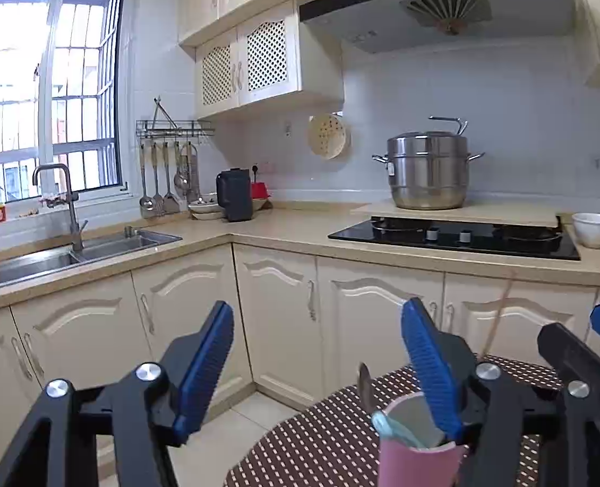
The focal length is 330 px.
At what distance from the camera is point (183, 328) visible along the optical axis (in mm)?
1131

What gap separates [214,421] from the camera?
126.2cm

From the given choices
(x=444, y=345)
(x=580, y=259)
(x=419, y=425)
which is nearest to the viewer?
(x=444, y=345)

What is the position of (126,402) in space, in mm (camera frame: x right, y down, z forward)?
(-45, 42, 71)

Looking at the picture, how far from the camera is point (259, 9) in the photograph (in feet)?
3.992

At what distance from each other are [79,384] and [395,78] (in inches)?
66.03

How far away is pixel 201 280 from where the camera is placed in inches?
46.80

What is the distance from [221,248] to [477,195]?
1.028 m

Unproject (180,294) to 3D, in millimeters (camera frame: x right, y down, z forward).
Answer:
(-423, 183, 1116)

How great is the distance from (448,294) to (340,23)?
960mm

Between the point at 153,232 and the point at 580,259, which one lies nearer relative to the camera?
the point at 580,259

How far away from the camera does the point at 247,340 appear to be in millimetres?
1387

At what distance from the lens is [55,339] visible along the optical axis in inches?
29.84

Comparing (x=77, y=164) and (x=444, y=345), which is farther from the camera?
(x=77, y=164)

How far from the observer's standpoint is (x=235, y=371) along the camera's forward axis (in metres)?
1.362

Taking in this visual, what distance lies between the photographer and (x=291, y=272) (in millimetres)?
1116

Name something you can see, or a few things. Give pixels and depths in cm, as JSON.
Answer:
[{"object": "sink", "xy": [71, 252], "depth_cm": 108.3}]

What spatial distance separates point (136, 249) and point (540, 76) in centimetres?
162.5
